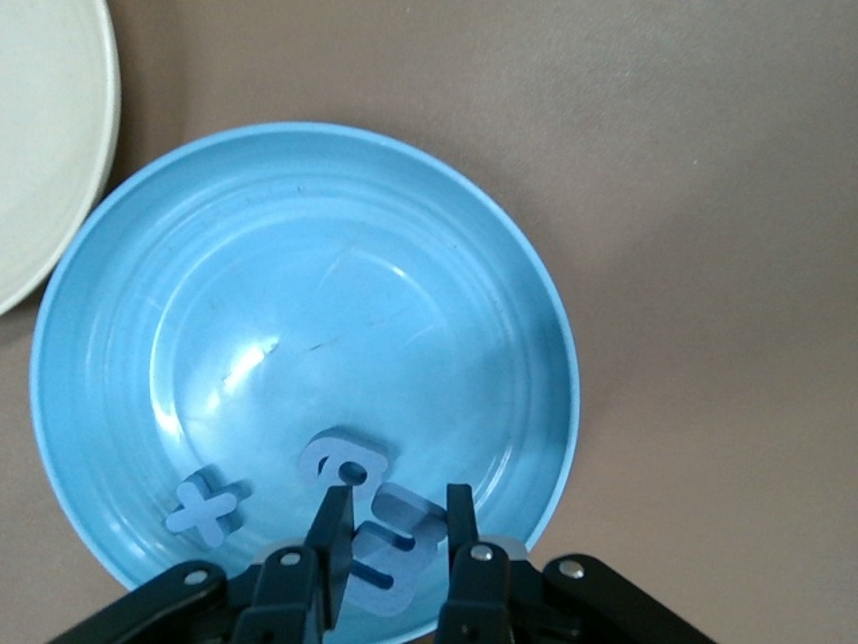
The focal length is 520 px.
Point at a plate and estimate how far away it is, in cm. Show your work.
Pixel: (296, 309)
Endpoints: (42, 304), (572, 445)
Size in pixels = √((572 − 42)² + (445 − 304)²) = 548 px
True size ≈ 19.6 cm
Depth = focal length × true size / size in pixels = 520 × 19.6 / 548 = 18.6 cm
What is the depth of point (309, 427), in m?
0.213
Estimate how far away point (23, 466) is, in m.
0.220
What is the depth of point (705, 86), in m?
0.198
